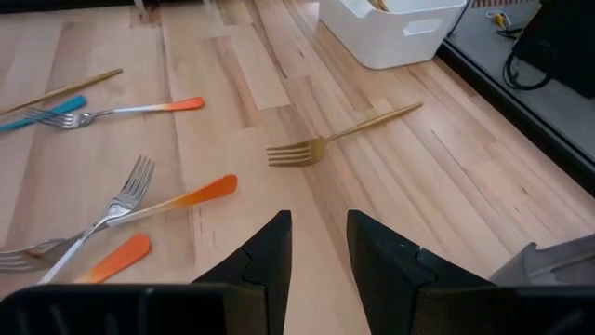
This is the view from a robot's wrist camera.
Prompt: left/right distance from the fingertips to the orange-handled fork @ (65,121)
Reply in plain English.
Response: Something like 25.7 centimeters to the left.

Prompt: left/right distance from the fingertips to the slim utensil @ (300,154)
Reply in plain English.
Response: Something like 0.6 centimeters to the left.

Prompt: Would the gripper still be short of the slim utensil @ (300,154) after advancing 8 centimeters in the direction it points? Return a boolean.
Response: true

Prompt: How far does the TCP still need to travel forward to reach the level of the orange-handled fork @ (65,121)? Reply in plain English.
Response: Approx. 22.1 centimeters.

